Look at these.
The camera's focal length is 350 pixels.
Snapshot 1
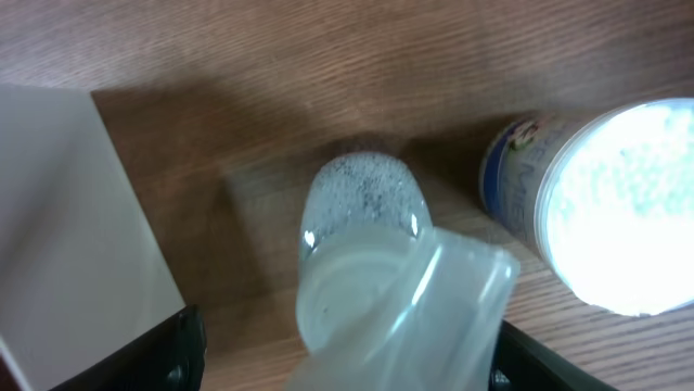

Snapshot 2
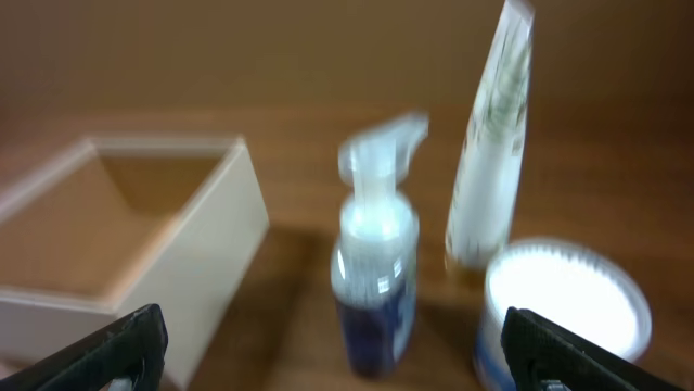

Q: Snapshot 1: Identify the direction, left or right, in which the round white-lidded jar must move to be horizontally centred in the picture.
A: Left
